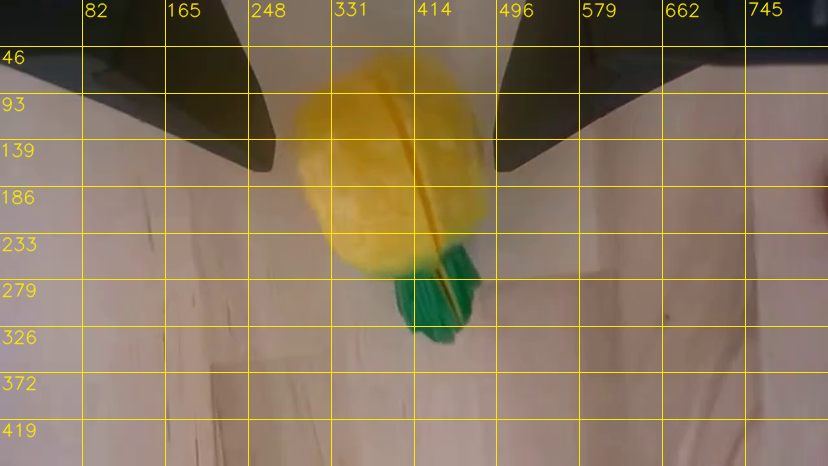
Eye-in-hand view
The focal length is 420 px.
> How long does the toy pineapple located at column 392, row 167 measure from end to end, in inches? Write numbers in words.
Three inches
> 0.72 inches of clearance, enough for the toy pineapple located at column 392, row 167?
Nope
